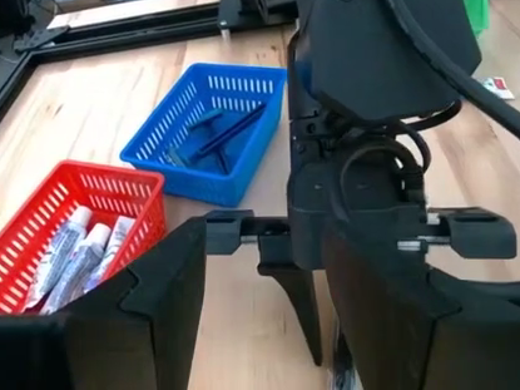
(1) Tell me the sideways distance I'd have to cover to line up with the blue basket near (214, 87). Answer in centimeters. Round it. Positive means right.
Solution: -3
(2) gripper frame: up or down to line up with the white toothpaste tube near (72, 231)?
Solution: down
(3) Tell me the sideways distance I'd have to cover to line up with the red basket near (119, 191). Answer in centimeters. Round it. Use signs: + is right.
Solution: -11
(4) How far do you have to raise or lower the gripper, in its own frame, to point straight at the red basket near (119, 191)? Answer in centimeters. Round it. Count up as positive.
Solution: -9
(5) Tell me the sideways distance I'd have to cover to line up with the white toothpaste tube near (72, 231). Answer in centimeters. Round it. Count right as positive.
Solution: -15
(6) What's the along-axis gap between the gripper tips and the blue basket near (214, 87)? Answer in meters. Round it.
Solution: 0.35
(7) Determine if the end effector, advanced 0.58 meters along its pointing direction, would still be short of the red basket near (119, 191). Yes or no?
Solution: no
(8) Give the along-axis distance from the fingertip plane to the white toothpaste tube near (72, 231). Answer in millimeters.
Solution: 213
